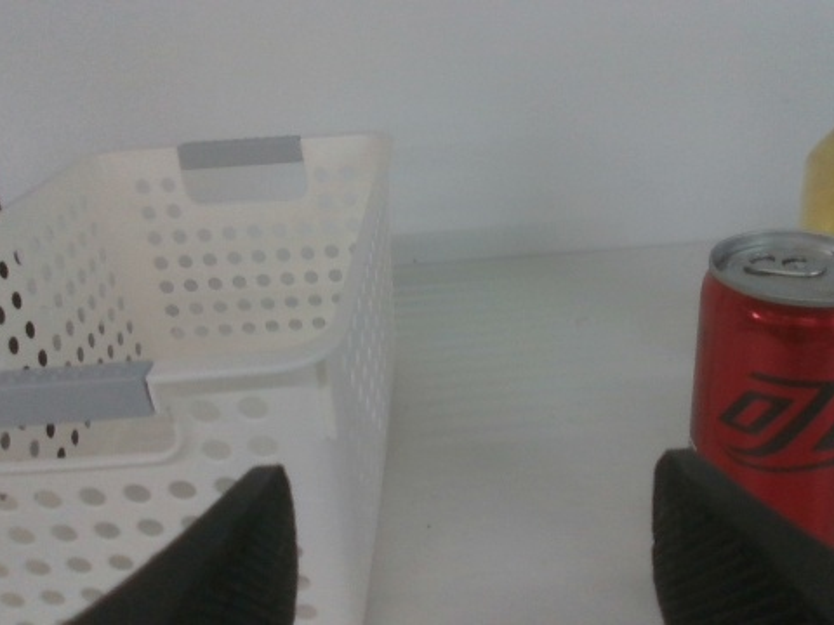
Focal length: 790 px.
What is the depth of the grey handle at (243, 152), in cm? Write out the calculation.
True size ≈ 6.8 cm
Endpoints: (180, 157), (299, 148)
Size in the image = √((299 − 180)² + (157 − 148)²) = 119 px
Depth = focal length × true size ÷ size in the image = 790 × 6.8 ÷ 119 = 45.1 cm
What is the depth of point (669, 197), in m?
0.615
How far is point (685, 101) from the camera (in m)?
0.580
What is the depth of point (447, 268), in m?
0.639
